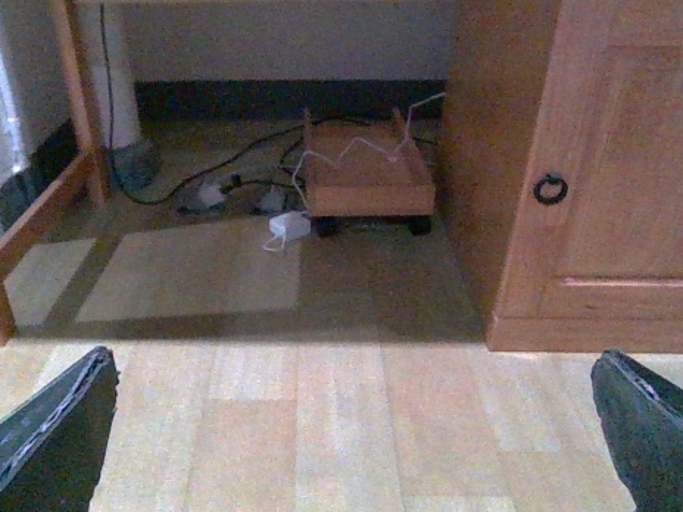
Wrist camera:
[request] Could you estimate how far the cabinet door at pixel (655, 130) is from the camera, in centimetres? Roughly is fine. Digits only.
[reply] 75
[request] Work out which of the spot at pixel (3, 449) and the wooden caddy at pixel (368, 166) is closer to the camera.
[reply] spot at pixel (3, 449)
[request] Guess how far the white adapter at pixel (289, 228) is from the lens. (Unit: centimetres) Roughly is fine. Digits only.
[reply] 118
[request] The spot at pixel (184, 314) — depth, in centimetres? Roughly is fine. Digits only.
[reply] 97
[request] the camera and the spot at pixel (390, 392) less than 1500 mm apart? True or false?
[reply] True.
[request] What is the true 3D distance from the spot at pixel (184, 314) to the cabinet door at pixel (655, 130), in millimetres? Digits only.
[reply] 734
